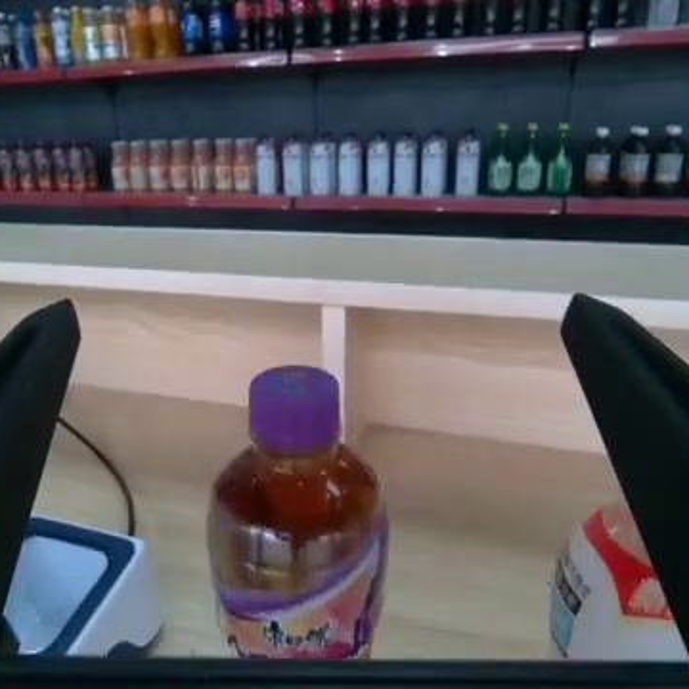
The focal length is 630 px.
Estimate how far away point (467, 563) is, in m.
0.391
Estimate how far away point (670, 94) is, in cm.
153.9
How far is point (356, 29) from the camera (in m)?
1.675
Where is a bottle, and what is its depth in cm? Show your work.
Location: (598, 154)
Edges: (598, 127), (598, 196)
Apparent size = 196 - 127 = 69 px
True size ~ 17.5 cm
Depth = focal length * true size / apparent size = 630 * 17.5 / 69 = 159.8 cm
